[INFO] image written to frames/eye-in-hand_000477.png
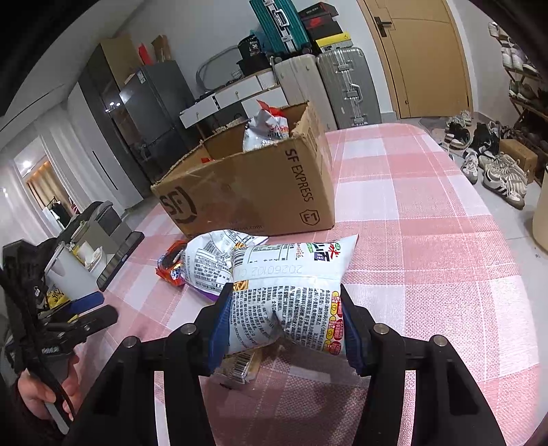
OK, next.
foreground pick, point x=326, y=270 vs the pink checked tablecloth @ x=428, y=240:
point x=326, y=270
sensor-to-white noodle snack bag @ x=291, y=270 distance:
0.098 m
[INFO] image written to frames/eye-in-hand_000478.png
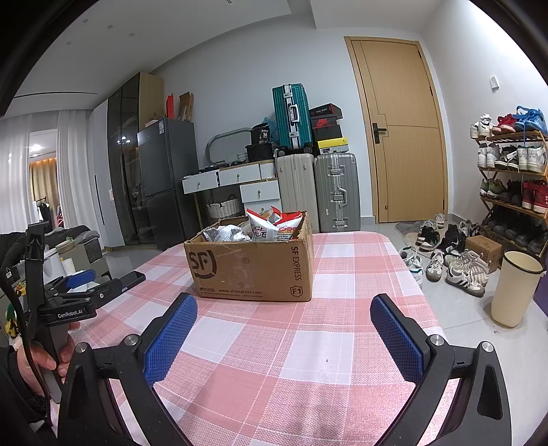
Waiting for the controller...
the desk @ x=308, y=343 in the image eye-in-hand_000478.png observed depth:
0.223 m
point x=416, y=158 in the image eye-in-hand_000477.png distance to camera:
0.245 m
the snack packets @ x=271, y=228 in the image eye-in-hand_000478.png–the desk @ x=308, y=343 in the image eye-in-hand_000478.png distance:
0.155 m
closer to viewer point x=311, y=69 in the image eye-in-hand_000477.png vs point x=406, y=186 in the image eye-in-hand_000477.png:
point x=406, y=186 in the image eye-in-hand_000477.png
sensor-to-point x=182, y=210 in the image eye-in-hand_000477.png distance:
0.230 m
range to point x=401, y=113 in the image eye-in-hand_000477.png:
1.517 m
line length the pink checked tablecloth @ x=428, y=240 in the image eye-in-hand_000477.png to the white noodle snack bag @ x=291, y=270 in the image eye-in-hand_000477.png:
0.135 m
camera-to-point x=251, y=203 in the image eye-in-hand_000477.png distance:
0.199 m
